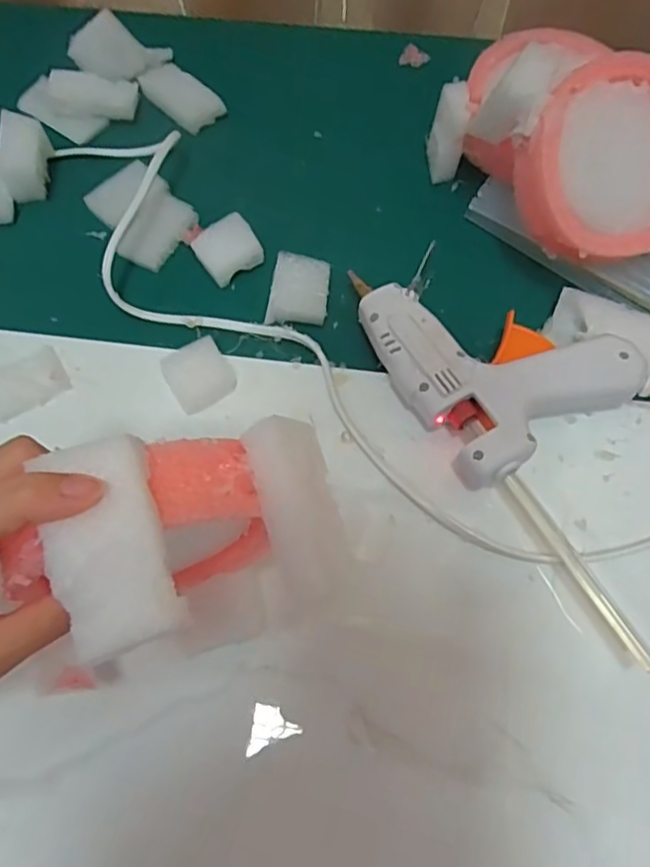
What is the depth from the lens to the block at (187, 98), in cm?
41.1
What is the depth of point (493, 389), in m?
0.311
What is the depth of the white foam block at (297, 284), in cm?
34.9
